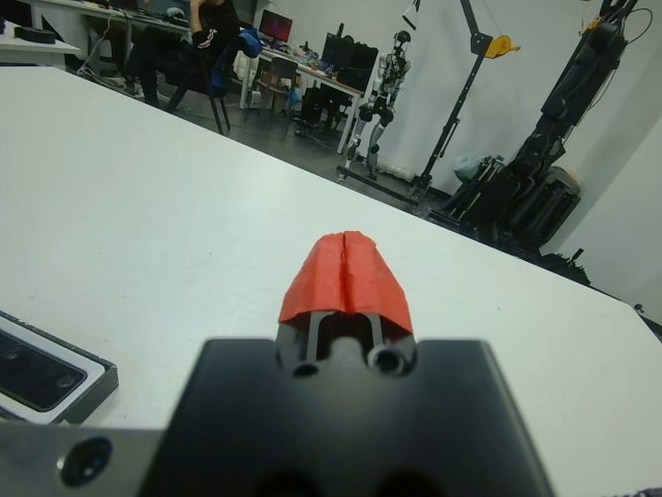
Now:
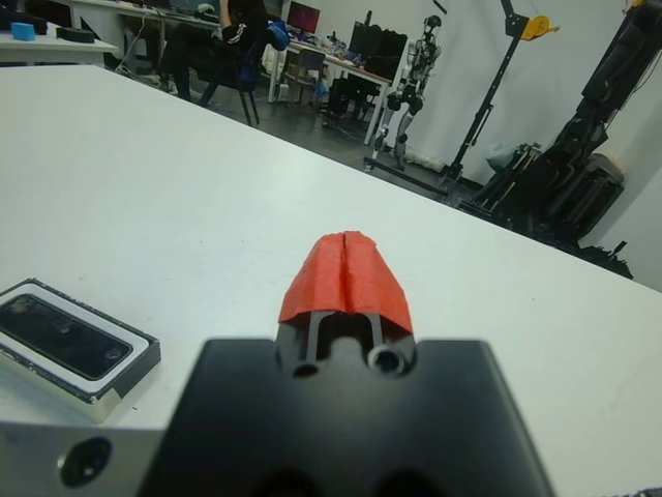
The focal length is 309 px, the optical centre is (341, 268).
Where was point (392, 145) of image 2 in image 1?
[364, 155]
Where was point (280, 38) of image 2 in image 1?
[252, 45]
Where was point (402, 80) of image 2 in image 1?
[374, 92]
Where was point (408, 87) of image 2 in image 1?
[379, 99]
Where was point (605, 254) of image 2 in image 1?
[564, 260]
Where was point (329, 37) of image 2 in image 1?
[301, 47]
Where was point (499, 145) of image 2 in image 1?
[465, 157]
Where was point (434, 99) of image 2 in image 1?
[405, 112]
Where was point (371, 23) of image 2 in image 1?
[343, 35]
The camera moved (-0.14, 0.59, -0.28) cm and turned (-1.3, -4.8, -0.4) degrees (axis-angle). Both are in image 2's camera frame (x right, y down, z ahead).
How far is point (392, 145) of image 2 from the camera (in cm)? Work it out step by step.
In image 1: (364, 155)
Lens distortion: small
With the camera's turn undone = (364, 155) rotated by (1.3, 4.8, 0.4) degrees = (391, 146)
Disparity in x = 391 - 392 = -1 px, too small to triangulate
Depth by eye ~ 288.3 cm
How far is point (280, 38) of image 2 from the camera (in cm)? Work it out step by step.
In image 1: (252, 45)
Lens distortion: small
With the camera's turn undone = (252, 45) rotated by (1.3, 4.8, 0.4) degrees = (280, 38)
Disparity in x = 280 - 280 = 0 px, too small to triangulate
Depth by eye ~ 242.2 cm
